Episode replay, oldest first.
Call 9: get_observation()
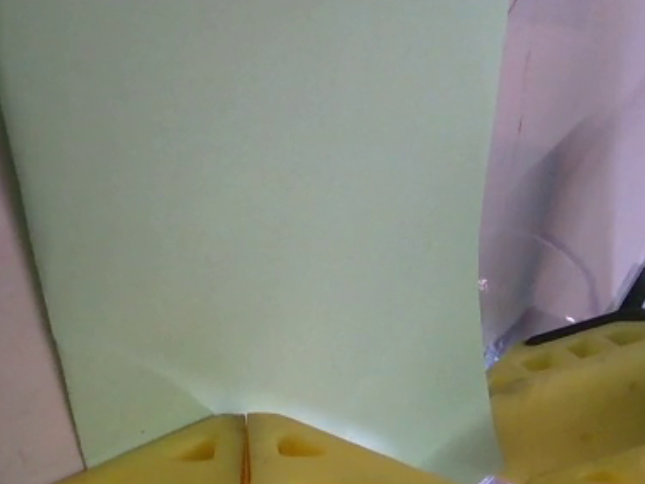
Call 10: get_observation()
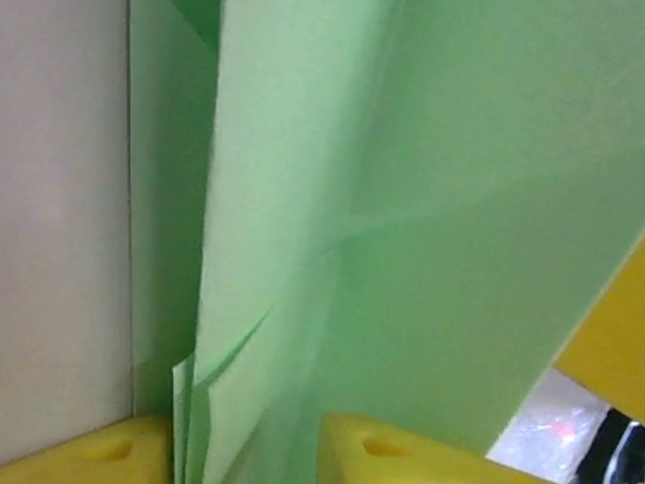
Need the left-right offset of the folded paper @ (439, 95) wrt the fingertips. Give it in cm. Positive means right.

2.5

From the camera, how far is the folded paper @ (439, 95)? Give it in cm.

8.7

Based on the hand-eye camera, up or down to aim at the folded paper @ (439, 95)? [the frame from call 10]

up

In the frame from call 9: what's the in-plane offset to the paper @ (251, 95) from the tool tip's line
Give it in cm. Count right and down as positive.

(0.0, -4.9)

